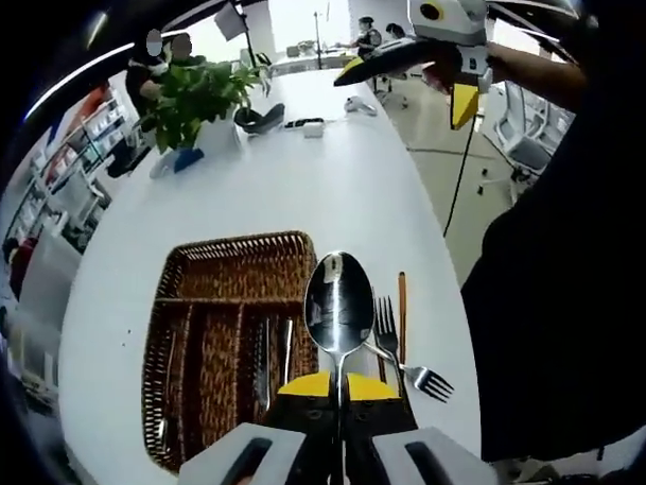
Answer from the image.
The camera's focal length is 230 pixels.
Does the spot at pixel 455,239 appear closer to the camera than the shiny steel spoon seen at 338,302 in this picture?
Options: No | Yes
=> No
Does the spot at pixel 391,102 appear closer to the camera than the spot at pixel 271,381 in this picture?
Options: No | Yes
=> No
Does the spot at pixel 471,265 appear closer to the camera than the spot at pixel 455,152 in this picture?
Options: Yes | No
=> Yes
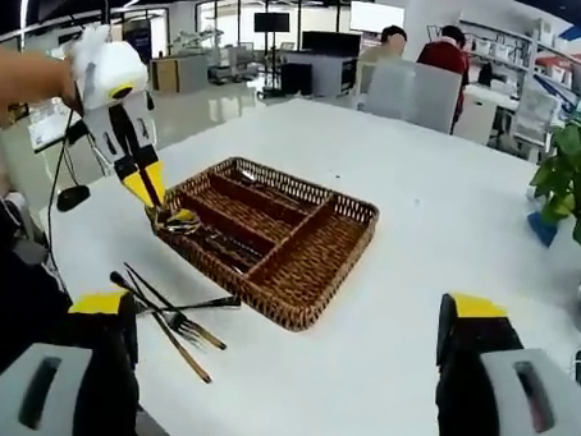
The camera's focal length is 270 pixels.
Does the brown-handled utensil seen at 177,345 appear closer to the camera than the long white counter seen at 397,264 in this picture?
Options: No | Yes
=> Yes
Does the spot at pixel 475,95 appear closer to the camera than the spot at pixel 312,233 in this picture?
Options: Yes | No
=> No
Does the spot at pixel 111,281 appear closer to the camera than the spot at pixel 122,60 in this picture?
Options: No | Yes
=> No
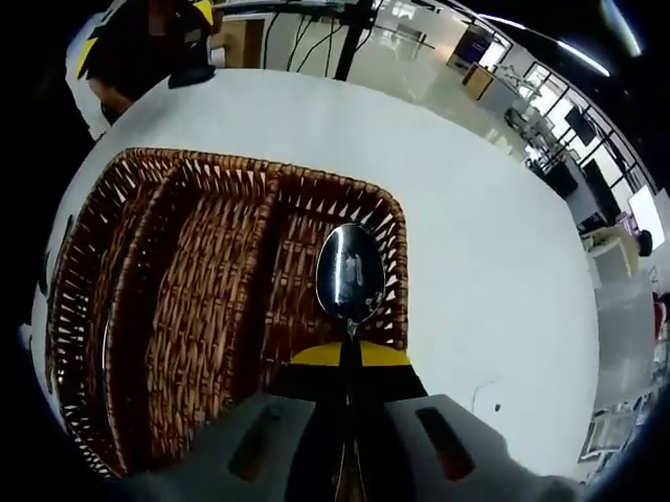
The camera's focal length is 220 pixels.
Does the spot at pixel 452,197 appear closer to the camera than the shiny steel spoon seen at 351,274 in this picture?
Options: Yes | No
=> No
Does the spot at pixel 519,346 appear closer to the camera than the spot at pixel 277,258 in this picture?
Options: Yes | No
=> No
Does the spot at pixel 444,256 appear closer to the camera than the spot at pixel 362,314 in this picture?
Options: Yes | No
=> No
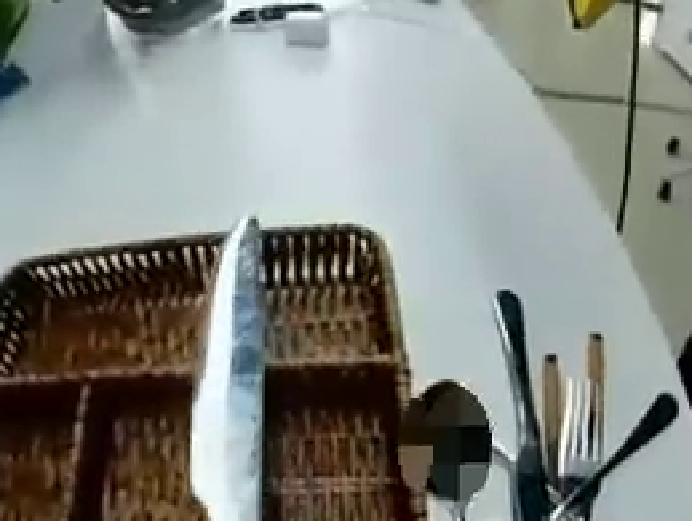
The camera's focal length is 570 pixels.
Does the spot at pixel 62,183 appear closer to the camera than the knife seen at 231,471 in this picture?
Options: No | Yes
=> No
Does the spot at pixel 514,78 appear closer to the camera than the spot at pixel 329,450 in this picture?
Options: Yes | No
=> No
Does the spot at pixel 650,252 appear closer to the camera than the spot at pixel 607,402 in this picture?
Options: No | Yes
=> No
